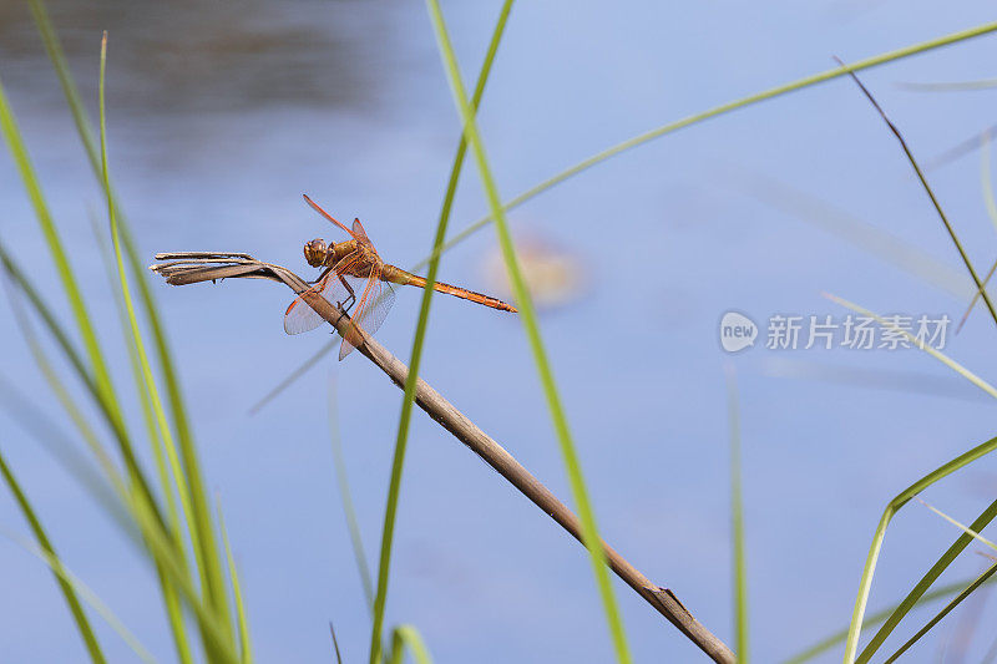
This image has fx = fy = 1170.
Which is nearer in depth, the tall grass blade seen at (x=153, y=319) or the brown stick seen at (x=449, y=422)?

The tall grass blade is closer.

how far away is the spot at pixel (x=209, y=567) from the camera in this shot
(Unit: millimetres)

Roughly 269 millimetres.

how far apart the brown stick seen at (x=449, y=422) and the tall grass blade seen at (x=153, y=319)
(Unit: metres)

Estimated: 0.079 metres.

